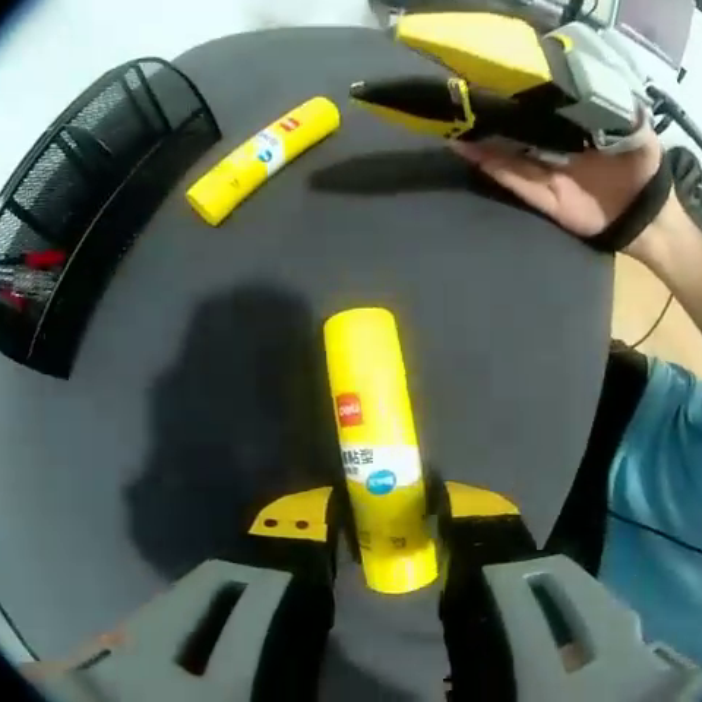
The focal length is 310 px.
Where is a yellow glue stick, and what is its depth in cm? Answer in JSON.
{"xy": [376, 439], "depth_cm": 10.8}
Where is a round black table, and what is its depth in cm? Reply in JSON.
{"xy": [519, 351], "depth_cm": 14.4}
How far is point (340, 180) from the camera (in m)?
0.169
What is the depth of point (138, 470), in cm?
12.3
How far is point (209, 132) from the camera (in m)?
0.172
